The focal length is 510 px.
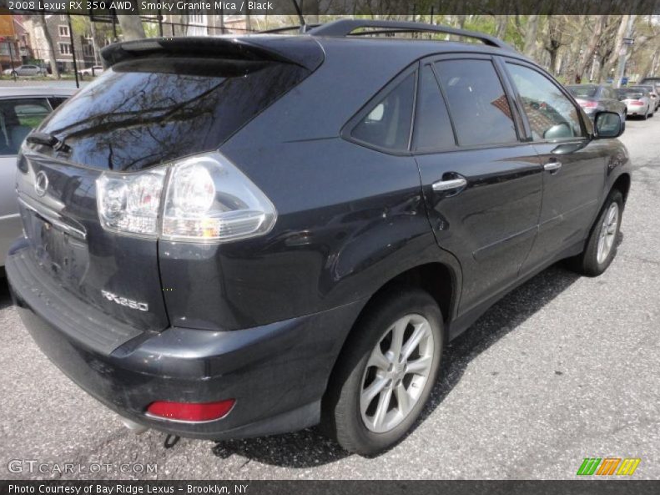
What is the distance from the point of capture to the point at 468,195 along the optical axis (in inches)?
93.9

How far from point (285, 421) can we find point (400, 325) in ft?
2.12

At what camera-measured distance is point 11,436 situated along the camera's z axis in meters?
2.36

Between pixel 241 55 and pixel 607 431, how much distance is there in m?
2.39

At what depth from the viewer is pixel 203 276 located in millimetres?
1566

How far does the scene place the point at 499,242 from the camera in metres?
2.72

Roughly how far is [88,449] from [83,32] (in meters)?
69.7

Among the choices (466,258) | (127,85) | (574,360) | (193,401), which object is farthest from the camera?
(574,360)

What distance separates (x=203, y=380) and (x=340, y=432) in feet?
2.45

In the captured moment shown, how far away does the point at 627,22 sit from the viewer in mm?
31254

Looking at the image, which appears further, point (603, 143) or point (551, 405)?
point (603, 143)

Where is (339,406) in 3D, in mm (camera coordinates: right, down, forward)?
(37, 631, 2026)

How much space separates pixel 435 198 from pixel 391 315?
54 cm

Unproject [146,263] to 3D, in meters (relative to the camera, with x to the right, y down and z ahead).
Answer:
(-0.58, 0.05, 1.61)

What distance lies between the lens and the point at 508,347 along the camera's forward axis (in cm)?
319

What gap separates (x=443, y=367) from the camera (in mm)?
2984

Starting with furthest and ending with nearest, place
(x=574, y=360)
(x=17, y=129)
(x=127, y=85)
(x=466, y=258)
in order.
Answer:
(x=17, y=129)
(x=574, y=360)
(x=466, y=258)
(x=127, y=85)

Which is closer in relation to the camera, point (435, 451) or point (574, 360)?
point (435, 451)

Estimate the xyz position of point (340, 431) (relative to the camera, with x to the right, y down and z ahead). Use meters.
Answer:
(0.04, 0.76, 2.09)

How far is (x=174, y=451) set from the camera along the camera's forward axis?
2.28 metres

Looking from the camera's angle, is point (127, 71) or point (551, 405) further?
point (551, 405)

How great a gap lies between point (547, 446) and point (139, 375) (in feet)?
6.07

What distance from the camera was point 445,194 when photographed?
224cm
